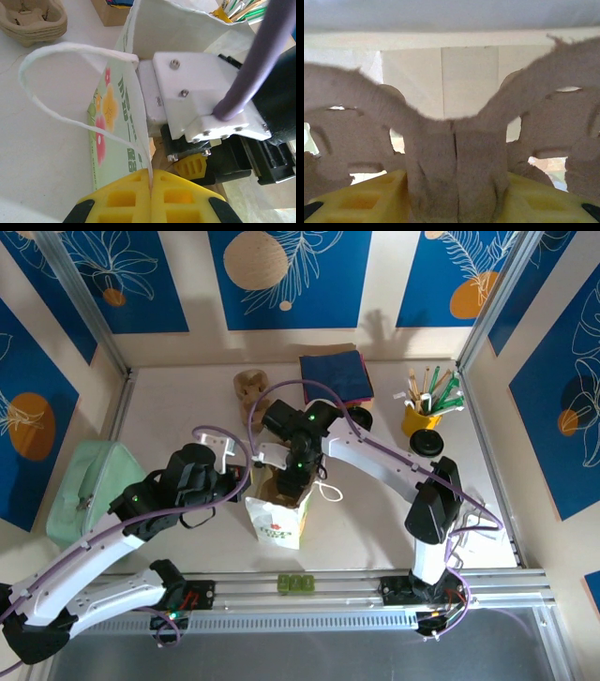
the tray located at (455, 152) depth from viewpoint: 7 cm.
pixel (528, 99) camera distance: 7 cm.
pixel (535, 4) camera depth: 21 cm.
